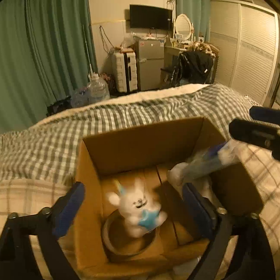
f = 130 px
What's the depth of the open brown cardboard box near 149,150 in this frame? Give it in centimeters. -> It's roughly 24cm from the lens.
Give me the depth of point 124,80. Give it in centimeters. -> I'd estimate 169cm.
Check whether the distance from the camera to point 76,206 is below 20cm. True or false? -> true
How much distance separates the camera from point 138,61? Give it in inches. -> I'd estimate 62in.
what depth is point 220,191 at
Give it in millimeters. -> Its depth is about 185mm.
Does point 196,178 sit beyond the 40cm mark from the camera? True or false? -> false
